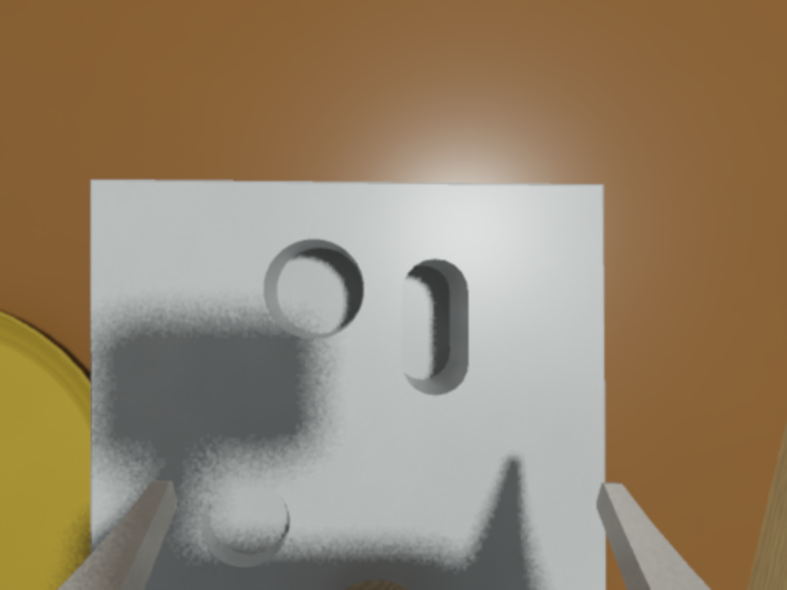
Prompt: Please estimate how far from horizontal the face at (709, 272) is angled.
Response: 0 degrees.

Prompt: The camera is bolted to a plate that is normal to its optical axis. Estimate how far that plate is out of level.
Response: 4 degrees.

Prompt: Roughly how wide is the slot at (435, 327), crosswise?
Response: 15 millimetres.

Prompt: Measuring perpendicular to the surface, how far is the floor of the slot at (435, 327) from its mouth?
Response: 25 millimetres.

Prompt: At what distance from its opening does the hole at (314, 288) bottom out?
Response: 22 millimetres.

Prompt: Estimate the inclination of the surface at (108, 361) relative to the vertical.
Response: 90 degrees.

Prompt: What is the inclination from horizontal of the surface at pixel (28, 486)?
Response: 0 degrees.

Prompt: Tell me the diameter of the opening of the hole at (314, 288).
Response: 22 millimetres.

